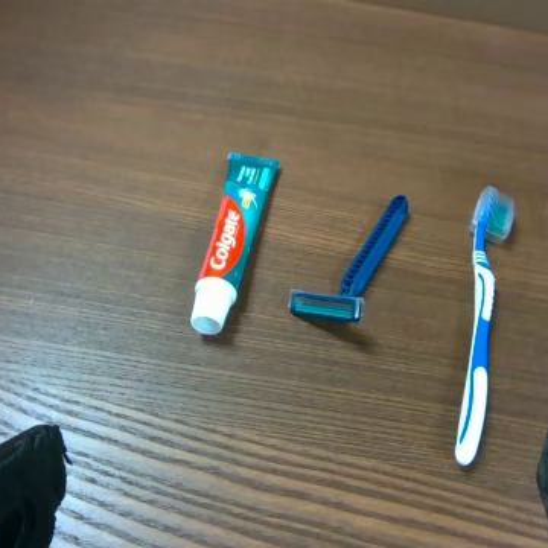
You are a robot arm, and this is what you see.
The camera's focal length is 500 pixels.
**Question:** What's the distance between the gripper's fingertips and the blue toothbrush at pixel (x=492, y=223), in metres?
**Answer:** The blue toothbrush at pixel (x=492, y=223) is located 0.256 metres from the end effector's fingertips.

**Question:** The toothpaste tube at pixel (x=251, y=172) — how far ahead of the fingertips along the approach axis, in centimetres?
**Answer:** The approach-axis offset between the TCP and the toothpaste tube at pixel (x=251, y=172) is 24.5 centimetres.

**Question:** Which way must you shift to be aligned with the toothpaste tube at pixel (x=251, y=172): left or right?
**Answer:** Horizontally, the toothpaste tube at pixel (x=251, y=172) is offset from the gripper to the left.

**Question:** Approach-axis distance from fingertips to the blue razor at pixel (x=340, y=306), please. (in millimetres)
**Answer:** The approach-axis offset between the TCP and the blue razor at pixel (x=340, y=306) is 153 millimetres.

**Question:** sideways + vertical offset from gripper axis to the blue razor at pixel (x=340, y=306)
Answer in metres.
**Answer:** To center the blue razor at pixel (x=340, y=306) on the tool axis, the gripper moves 0.018 metres to the right and 0.056 metres down.

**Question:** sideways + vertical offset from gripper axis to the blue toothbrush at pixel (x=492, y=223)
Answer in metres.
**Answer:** In the gripper frame, pointing the fingers straight at the blue toothbrush at pixel (x=492, y=223) calls for a shift of 0.118 metres to the right and 0.035 metres down.

